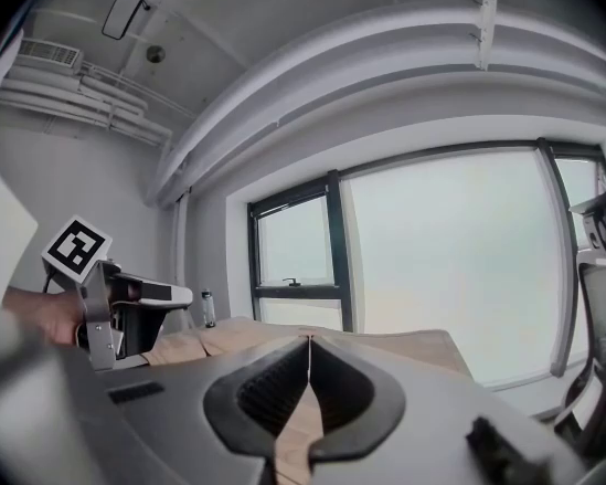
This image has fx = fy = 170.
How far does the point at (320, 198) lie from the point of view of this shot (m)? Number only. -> 1.342
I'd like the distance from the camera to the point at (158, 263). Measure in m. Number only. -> 1.726
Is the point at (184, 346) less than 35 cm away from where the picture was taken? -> No.
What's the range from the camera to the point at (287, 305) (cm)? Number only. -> 141.2
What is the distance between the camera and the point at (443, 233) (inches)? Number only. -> 34.2
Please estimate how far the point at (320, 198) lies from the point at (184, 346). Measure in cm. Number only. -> 133.8
